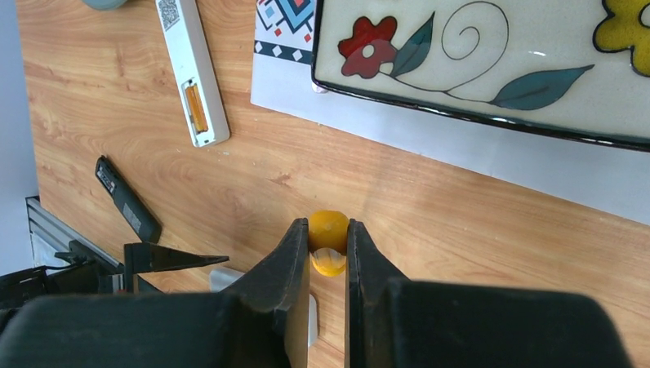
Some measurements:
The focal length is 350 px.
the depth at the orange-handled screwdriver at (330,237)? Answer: approx. 12.3 cm
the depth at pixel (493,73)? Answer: approx. 18.7 cm
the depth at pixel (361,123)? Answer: approx. 25.1 cm
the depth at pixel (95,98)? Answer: approx. 47.8 cm
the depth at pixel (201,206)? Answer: approx. 38.3 cm
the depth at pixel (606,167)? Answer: approx. 17.8 cm
